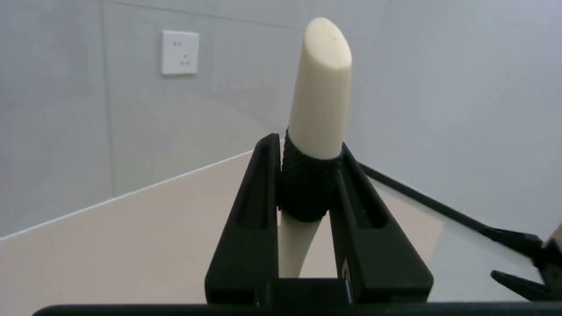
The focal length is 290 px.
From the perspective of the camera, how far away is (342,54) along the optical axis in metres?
0.08

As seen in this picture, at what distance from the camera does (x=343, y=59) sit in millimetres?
79

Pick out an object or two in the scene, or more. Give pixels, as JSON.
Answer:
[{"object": "handle", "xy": [318, 79]}]
